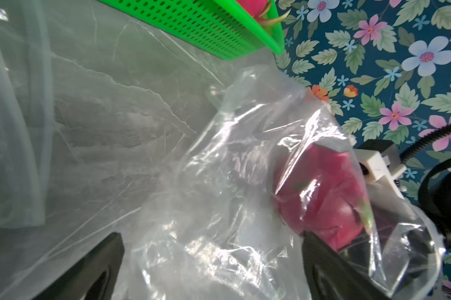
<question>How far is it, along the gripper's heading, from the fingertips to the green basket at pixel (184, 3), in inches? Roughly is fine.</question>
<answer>It's 6 in.</answer>
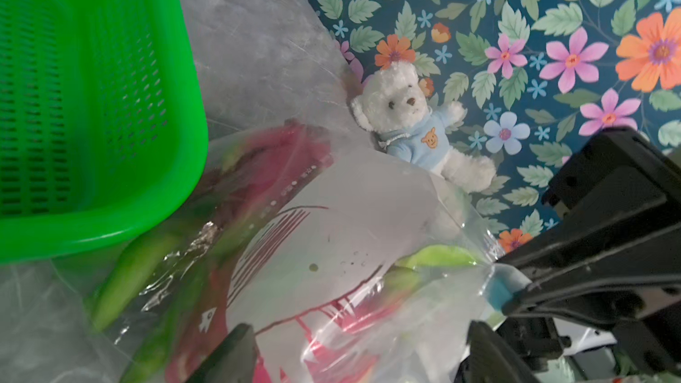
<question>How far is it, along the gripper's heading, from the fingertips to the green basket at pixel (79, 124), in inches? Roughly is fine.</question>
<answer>It's 6 in.</answer>
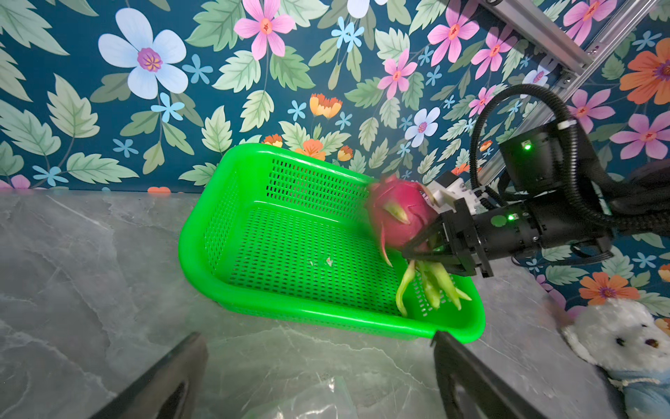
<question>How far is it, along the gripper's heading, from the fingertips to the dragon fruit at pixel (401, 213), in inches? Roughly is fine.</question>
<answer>It's 9 in.</answer>
